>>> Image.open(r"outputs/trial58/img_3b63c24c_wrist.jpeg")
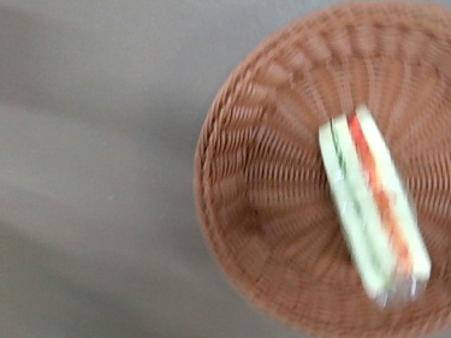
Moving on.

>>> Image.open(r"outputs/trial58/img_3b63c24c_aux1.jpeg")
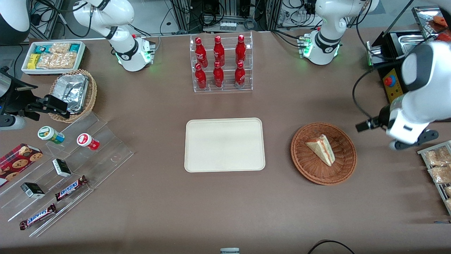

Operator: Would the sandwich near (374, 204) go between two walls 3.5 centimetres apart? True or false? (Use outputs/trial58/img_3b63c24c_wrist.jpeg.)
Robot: false
